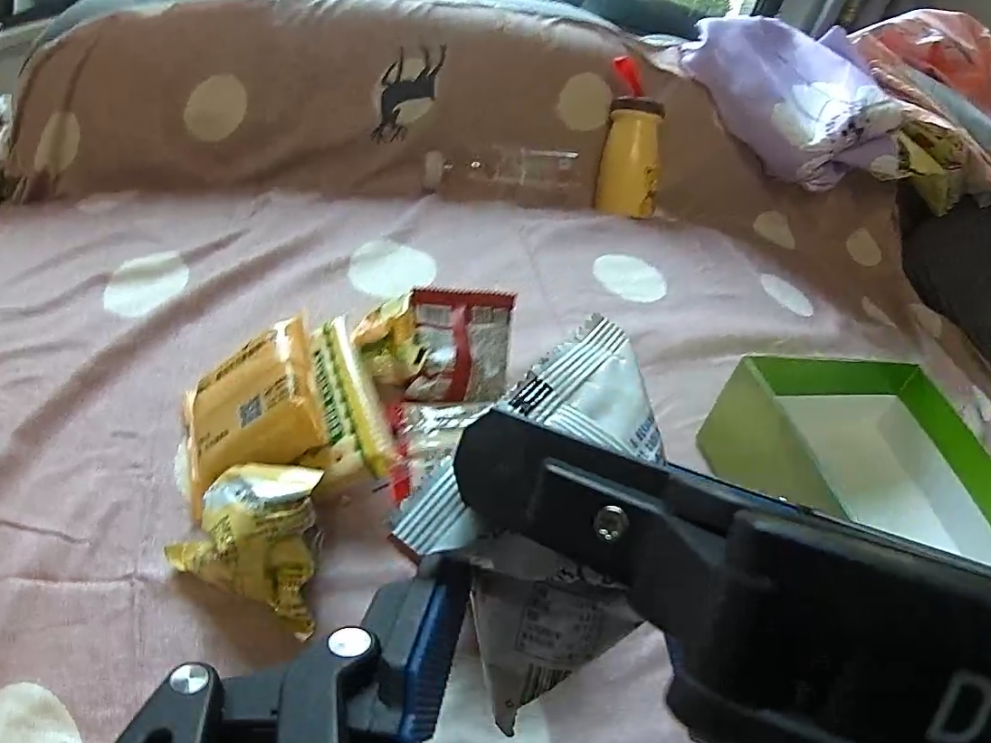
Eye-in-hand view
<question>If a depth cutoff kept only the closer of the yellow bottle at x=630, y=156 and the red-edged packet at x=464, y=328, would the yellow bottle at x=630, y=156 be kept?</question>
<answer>No</answer>
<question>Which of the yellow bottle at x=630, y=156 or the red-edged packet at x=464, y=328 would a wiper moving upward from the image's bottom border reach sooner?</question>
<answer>The red-edged packet</answer>
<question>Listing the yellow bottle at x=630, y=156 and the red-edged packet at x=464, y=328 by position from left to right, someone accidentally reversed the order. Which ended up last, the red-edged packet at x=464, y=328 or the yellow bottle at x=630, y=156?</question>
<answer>The red-edged packet</answer>
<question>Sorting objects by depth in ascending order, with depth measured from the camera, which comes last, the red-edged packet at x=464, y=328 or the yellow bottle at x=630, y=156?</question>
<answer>The yellow bottle</answer>
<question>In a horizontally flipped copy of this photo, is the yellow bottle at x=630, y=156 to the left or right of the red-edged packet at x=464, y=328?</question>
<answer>Left</answer>
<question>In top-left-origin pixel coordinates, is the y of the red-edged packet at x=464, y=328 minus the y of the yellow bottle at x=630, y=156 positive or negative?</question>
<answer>Positive</answer>
